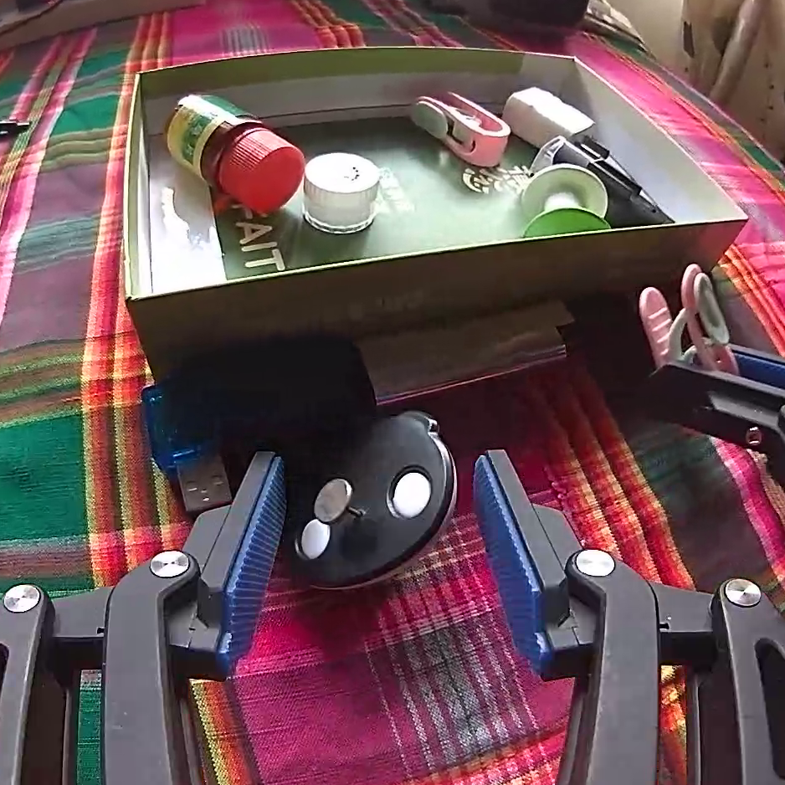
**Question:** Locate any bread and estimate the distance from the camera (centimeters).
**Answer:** can't see any bread

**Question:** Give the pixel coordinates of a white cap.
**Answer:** <342, 191>

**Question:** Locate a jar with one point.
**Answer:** <230, 153>

